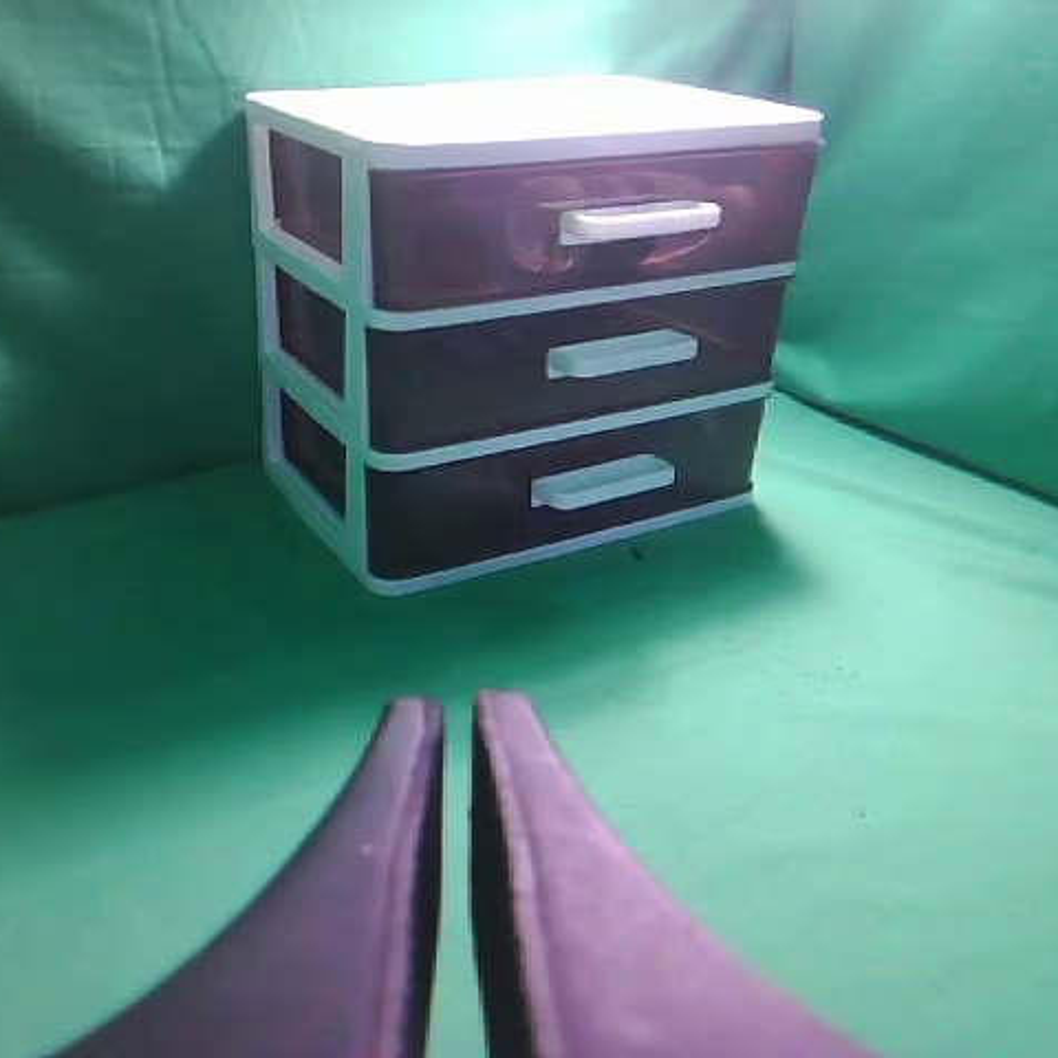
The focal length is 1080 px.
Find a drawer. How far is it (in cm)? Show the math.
Location: (459, 236)
Endpoints: (591, 163), (600, 286)
Size in pixels = sqrt((600 - 591)^2 + (286 - 163)^2) = 123 px
True size ≈ 7.6 cm
Depth = focal length * true size / size in pixels = 1080 * 7.6 / 123 = 66.7 cm
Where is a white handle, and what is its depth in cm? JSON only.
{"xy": [571, 490], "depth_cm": 73.3}
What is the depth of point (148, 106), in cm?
74.4
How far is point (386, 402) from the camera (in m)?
0.661
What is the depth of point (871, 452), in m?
0.946
